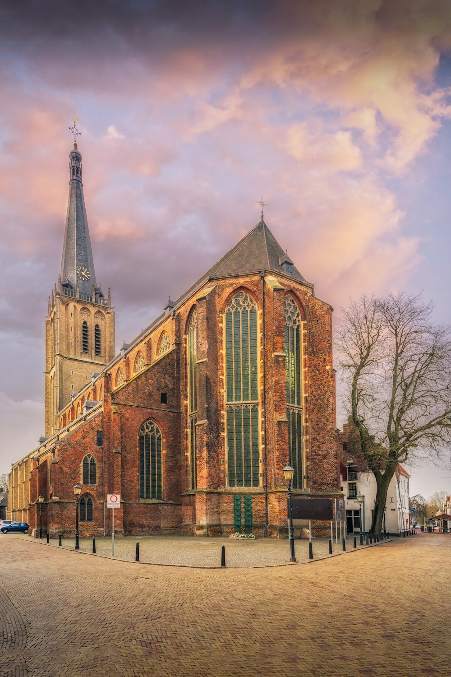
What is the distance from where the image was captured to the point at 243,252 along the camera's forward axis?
123ft

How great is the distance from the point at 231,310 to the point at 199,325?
7.87 ft

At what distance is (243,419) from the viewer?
32875 mm

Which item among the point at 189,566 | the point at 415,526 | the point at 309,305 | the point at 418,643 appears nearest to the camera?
the point at 418,643

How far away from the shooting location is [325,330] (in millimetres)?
35344

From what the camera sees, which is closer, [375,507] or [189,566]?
[189,566]

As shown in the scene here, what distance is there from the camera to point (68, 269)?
2985 inches

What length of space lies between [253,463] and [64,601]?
20.8 meters

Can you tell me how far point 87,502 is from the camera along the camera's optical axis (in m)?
33.0

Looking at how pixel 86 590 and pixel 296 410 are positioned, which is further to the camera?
pixel 296 410

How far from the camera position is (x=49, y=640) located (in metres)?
8.84

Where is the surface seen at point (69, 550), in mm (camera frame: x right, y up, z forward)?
(-6955, -9452, 24375)

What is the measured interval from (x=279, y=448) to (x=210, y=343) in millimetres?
7647

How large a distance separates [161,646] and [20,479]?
6191cm

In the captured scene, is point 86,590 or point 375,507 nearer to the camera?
point 86,590

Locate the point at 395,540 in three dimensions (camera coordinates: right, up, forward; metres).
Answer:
(10.49, -12.47, 33.75)

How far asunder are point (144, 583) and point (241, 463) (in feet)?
60.5

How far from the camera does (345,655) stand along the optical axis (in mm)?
8008

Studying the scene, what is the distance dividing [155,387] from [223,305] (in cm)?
719

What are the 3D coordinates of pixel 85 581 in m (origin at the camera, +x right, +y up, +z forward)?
(-3.70, -6.45, 14.48)

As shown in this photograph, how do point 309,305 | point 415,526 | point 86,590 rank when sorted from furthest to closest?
point 415,526 → point 309,305 → point 86,590

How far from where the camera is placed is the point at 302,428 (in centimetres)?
3378

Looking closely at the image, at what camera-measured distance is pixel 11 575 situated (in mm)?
16234
